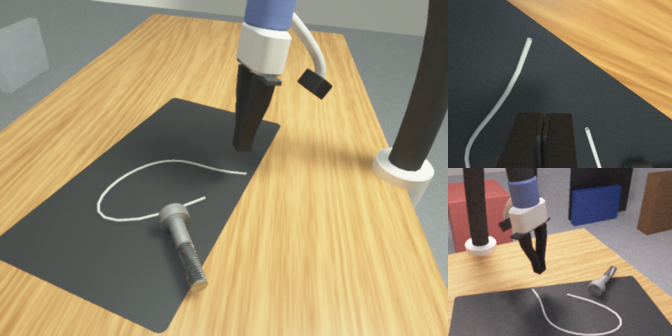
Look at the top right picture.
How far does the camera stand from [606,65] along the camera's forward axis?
0.169 m

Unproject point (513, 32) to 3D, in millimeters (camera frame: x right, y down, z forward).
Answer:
(-27, -30, 151)

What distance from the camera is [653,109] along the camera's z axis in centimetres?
19.4

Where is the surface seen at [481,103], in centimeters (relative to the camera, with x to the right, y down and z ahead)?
(-5.5, 1.3, 18.1)

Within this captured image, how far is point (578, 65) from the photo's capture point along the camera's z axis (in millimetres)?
167

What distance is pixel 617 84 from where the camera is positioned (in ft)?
0.583

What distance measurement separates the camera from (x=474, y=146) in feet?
0.680

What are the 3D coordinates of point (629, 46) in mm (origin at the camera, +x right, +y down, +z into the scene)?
(44, -23, 161)

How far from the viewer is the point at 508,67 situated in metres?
0.165

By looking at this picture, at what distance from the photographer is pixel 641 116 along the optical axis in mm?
197

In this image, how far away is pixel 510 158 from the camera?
88 millimetres

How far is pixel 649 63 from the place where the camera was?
0.555 feet
